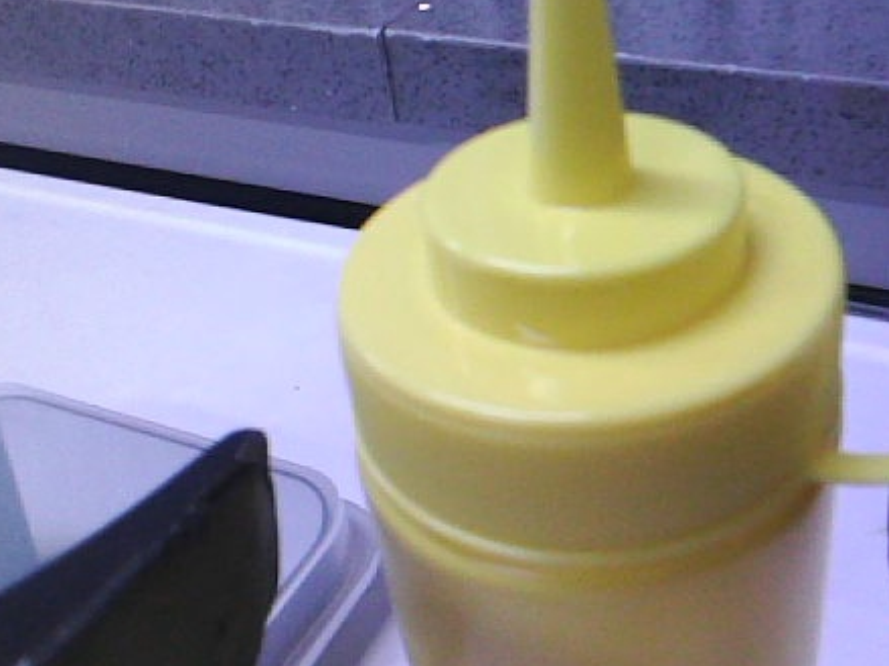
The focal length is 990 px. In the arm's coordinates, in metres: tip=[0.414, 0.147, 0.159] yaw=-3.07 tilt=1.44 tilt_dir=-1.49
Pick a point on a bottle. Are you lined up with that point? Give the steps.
Bottle: pixel (594, 318)
Where the gripper would land if it went straight down: (610, 499)
Gap right in the image ≈ 0.000 m
Gap up in the image ≈ 0.000 m
Image right, in the arm's axes = (cos(yaw), sin(yaw)) = (cos(-3.07), sin(-3.07)) = (-0.997, -0.072)
Image up, in the arm's axes = (-sin(yaw), cos(yaw)) = (0.072, -0.997)
Move = gap right × image right + gap up × image up = 0.000 × (-0.997, -0.072) + 0.000 × (0.072, -0.997) = (0.000, 0.000) m
Target = tip + move = (0.414, 0.147) + (0.000, 0.000) = (0.414, 0.147) m
Distance to move = √(0.000² + 0.000²) = 0.000 m
Lined up (within 0.02 m)? 0.000 < 0.02, so yes
